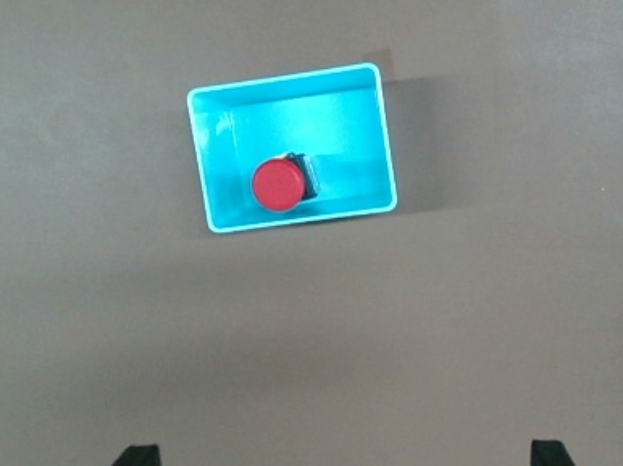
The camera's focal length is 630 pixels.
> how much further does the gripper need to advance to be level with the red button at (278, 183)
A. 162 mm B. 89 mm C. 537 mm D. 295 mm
D
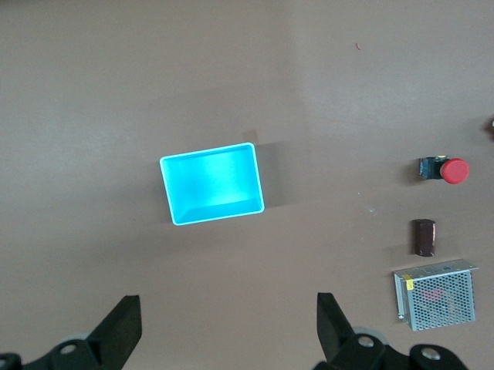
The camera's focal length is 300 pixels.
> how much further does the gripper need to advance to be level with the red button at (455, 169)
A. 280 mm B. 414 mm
A
